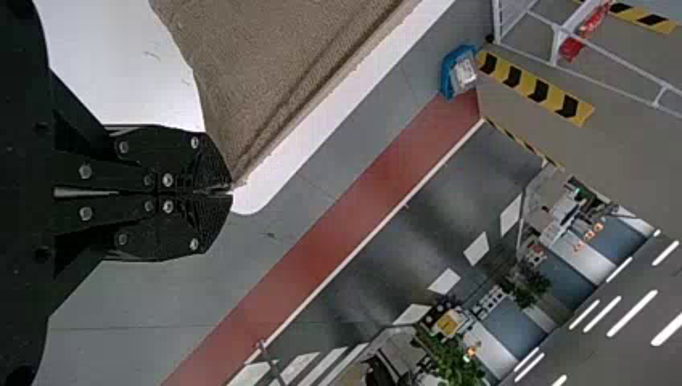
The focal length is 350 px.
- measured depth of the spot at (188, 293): 7 feet.
